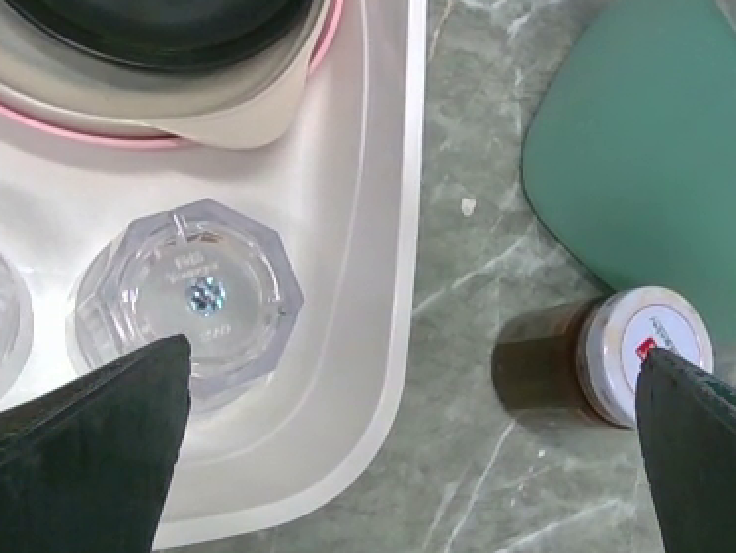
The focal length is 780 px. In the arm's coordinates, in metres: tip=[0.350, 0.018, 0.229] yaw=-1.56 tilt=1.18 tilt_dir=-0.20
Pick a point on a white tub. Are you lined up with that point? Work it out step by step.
White tub: pixel (375, 145)
Going straight down, the gripper lands at: (214, 412)
Gap right in the picture ≈ 0.050 m
Gap up in the picture ≈ 0.112 m
Picture right, in the arm's axes = (cos(yaw), sin(yaw)) = (cos(-1.56), sin(-1.56)) = (0.011, -1.000)
Picture up, in the arm's axes = (-sin(yaw), cos(yaw)) = (1.000, 0.011)
Move = gap right * picture right + gap up * picture up = 0.050 * (0.011, -1.000) + 0.112 * (1.000, 0.011) = (0.113, -0.049) m
Goal = tip + move = (0.350, 0.018) + (0.113, -0.049) = (0.463, -0.031) m
Distance to move = sqrt(0.113^2 + (-0.049)^2) = 0.123 m
Lined up (within 0.02 m)? 0.123 >= 0.02, so no
